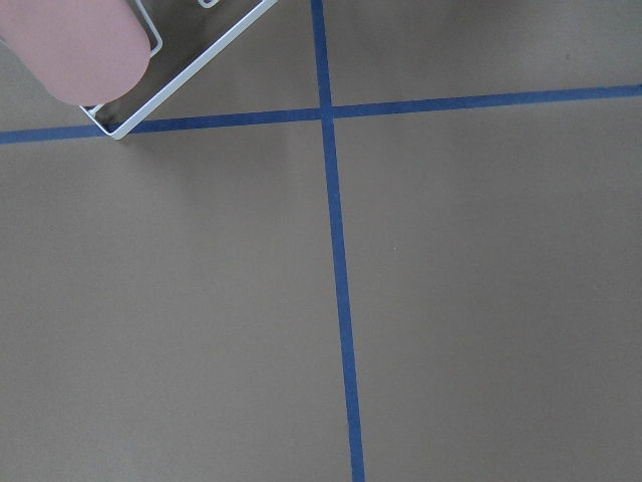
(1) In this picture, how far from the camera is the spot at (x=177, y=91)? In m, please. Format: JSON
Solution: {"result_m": 0.380}
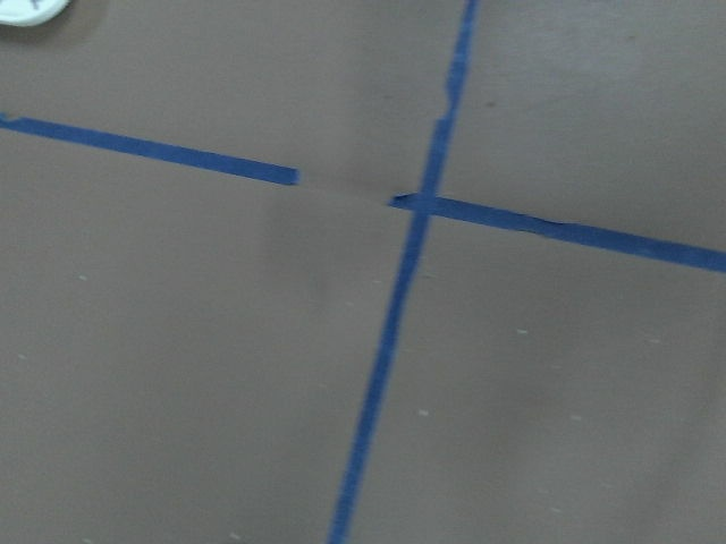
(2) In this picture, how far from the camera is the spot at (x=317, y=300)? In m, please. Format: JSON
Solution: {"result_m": 0.289}
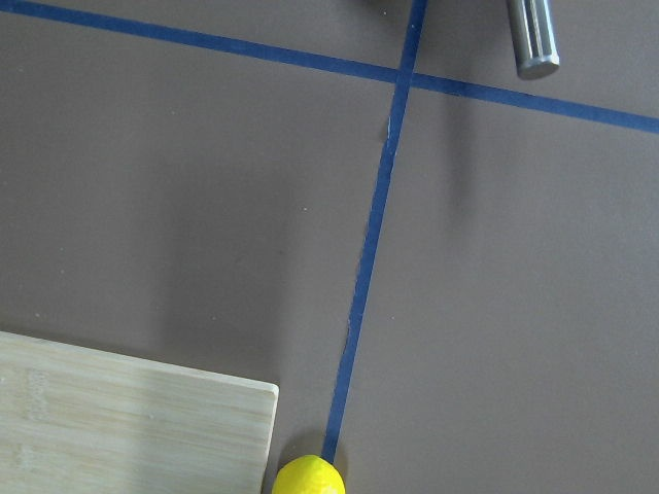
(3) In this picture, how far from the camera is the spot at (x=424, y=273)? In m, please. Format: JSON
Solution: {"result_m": 0.344}
